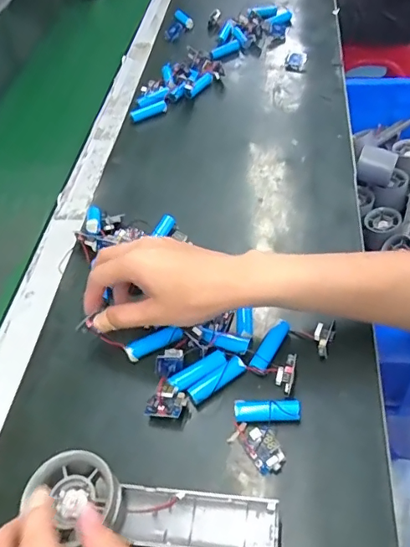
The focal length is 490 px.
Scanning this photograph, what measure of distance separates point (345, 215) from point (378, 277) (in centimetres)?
15.3

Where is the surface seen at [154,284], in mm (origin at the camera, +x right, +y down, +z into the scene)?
(-38, 8, 371)

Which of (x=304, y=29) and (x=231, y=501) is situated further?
(x=304, y=29)

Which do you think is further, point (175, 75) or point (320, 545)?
point (175, 75)

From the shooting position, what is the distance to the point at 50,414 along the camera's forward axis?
1.356 feet

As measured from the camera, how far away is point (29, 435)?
0.404m

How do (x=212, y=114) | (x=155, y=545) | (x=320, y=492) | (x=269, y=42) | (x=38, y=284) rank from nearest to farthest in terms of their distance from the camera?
(x=155, y=545) → (x=320, y=492) → (x=38, y=284) → (x=212, y=114) → (x=269, y=42)

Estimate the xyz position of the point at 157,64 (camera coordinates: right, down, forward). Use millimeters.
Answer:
(-72, -316, 723)

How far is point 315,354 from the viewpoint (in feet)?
1.353

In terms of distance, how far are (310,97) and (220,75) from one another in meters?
0.135

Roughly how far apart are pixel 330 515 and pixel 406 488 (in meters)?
0.225

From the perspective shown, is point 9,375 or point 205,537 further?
point 9,375

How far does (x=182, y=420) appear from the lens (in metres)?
0.398

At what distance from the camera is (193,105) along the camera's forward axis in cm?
67.0

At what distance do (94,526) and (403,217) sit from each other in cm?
66.0

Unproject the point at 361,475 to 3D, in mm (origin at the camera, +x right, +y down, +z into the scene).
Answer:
(114, 146, 359)

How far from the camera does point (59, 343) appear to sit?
1.491 feet

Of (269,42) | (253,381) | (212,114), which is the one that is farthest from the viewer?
(269,42)

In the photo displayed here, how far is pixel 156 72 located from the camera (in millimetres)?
710

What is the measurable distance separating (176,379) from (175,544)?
0.119 m

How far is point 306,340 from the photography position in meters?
0.423

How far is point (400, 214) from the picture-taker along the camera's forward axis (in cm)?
76.4

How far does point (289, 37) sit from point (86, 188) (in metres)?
0.422
